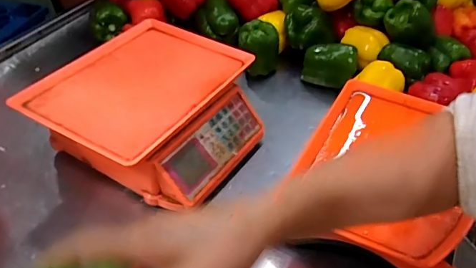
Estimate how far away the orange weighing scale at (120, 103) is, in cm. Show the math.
Opposite edges: (16, 92), (204, 202)
Real size: about 35.6 cm
Apparent size = sqrt((204 - 16)^2 + (202 - 92)^2) = 218 px
Focal length: about 410 px
Distance from the camera = focal length * real size / apparent size = 410 * 35.6 / 218 = 67.0 cm
